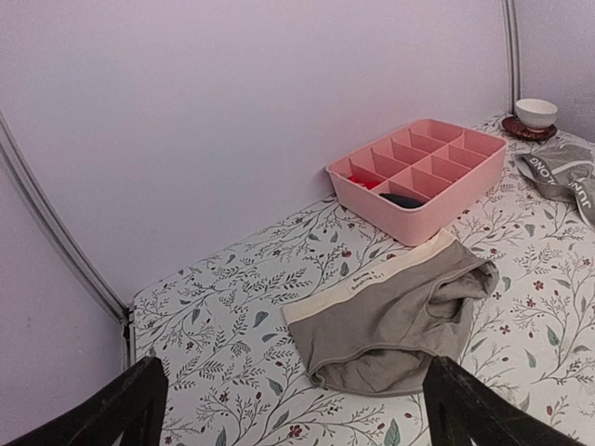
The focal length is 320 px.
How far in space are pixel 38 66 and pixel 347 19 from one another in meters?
0.543

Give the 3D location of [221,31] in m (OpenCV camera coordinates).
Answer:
(-0.118, -0.304, 0.443)

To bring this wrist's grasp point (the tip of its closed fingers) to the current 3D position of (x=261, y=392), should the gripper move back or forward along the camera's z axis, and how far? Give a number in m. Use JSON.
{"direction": "forward", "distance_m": 0.258}

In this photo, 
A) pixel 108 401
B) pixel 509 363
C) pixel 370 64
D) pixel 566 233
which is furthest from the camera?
pixel 370 64

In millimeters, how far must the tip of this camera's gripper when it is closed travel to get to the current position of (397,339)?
297

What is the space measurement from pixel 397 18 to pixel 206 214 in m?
0.558

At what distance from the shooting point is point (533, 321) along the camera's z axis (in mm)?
307

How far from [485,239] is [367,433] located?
342 millimetres

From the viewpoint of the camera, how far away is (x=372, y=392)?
31.4 centimetres

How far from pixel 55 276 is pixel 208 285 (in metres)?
0.272

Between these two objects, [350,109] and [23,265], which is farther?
[350,109]

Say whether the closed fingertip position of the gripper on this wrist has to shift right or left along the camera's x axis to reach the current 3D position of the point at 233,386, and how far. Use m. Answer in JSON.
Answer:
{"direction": "left", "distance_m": 0.079}

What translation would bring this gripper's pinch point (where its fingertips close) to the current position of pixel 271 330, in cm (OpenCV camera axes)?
(-3.4, 10.6, 33.5)

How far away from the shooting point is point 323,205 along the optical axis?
645 mm

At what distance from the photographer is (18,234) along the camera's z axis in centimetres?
34.6

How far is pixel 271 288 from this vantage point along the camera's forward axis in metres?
0.496

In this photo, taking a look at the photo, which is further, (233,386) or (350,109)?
(350,109)

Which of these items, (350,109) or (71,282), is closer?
(71,282)

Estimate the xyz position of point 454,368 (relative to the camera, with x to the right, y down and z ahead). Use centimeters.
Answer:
(4.7, 4.5, 7.9)

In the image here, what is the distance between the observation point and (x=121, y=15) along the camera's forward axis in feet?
1.200

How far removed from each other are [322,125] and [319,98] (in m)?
0.055

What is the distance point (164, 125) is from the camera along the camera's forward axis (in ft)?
1.554

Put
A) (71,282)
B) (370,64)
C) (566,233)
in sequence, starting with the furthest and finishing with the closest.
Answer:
1. (370,64)
2. (71,282)
3. (566,233)

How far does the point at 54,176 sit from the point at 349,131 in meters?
0.559

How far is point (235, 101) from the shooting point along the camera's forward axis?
1.662 feet

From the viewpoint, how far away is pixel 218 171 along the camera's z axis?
1.798ft

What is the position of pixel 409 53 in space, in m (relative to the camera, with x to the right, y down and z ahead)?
(0.249, -0.360, 0.596)
